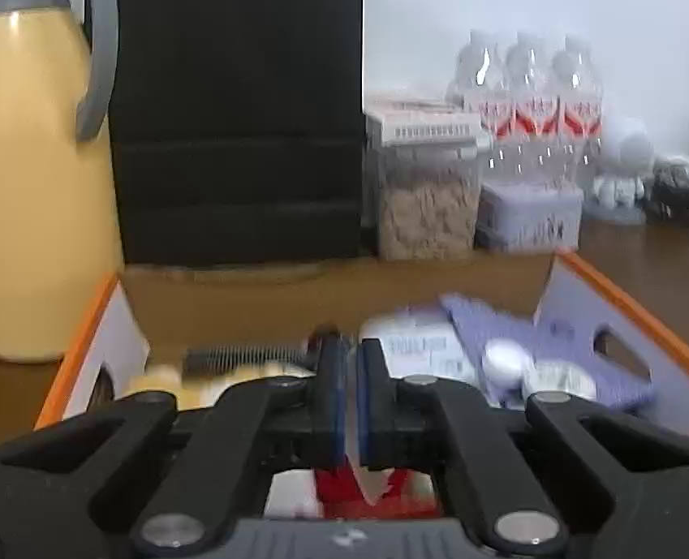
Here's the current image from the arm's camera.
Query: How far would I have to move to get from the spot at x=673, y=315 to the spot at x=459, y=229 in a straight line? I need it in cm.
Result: 22.7 cm
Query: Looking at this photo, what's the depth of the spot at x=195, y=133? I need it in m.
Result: 0.525 m
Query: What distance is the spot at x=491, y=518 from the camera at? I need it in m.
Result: 0.064 m
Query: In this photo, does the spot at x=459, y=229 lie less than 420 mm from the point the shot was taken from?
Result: no
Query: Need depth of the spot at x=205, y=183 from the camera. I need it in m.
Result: 0.542 m
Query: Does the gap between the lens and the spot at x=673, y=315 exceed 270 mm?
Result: yes
